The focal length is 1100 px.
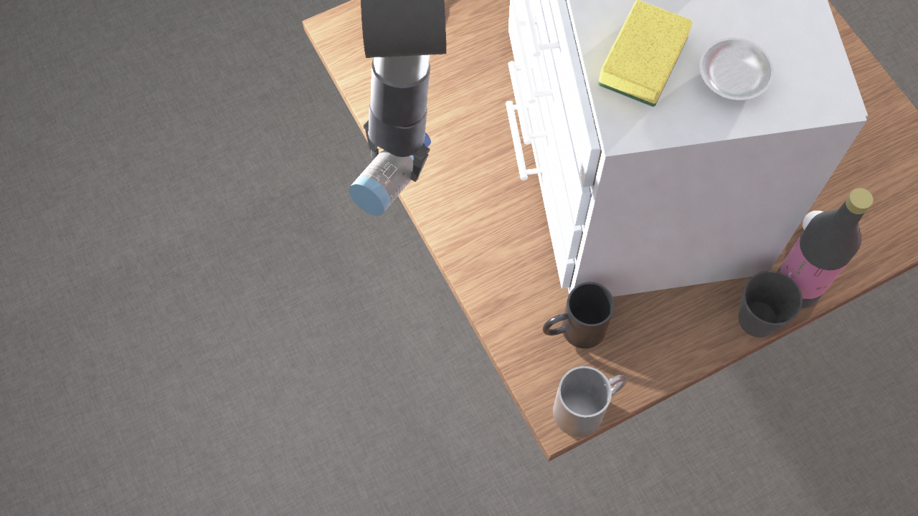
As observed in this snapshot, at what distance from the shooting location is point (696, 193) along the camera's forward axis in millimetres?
1398

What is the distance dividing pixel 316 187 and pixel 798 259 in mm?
1474

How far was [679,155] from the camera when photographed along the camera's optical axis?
129.4 cm

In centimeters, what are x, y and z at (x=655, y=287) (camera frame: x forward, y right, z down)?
(168.8, 30.3, 4.5)

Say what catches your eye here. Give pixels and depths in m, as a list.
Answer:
- cup (769,303): 1.682 m
- mug (584,400): 1.628 m

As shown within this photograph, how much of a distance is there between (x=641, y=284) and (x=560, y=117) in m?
0.33

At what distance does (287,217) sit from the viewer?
2.74m

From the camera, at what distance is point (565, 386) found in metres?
1.60

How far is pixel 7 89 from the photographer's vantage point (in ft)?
9.49

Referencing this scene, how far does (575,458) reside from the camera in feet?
8.17

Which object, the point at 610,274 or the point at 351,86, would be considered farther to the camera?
the point at 351,86

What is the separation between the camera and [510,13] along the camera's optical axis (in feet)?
5.96

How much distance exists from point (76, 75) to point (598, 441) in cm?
166.1

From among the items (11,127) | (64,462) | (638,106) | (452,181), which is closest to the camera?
(638,106)

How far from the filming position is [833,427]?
2.51 meters

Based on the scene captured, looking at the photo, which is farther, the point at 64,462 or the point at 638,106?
the point at 64,462

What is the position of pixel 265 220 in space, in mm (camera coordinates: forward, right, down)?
(2735, -484, -94)

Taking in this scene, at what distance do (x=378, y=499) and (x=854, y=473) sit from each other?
42.26 inches
